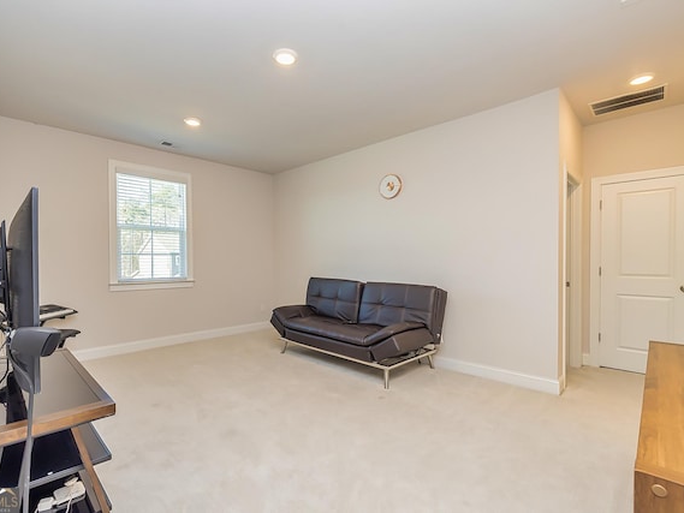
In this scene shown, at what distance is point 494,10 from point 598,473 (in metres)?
2.52

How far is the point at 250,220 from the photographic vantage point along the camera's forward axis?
5.44 meters

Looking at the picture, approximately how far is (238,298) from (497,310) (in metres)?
3.56

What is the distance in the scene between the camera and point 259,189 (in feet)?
18.2

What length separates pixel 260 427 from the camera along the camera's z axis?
233cm

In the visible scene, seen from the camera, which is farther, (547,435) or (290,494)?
(547,435)

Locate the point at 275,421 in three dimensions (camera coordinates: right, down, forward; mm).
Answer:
(-456, 1126, 2419)

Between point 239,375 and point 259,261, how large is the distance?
2.48 m

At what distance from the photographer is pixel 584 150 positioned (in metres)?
3.78

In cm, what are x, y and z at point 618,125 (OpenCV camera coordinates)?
(270, -128, 359)

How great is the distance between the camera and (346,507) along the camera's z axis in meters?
1.61

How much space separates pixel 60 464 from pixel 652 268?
451 centimetres

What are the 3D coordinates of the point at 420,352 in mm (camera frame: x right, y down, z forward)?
(788, 978, 3656)

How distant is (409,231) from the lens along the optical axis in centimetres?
397

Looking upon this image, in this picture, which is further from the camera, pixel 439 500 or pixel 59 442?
pixel 439 500

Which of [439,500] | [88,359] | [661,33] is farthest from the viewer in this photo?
[88,359]

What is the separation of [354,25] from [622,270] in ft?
11.2

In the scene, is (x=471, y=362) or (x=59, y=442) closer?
(x=59, y=442)

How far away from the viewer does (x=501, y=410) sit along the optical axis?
8.70 ft

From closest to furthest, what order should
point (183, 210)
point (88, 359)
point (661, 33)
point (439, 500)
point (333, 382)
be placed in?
point (439, 500), point (661, 33), point (333, 382), point (88, 359), point (183, 210)

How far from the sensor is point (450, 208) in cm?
366

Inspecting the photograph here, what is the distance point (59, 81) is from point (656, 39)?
413 cm

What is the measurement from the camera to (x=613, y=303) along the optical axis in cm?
365
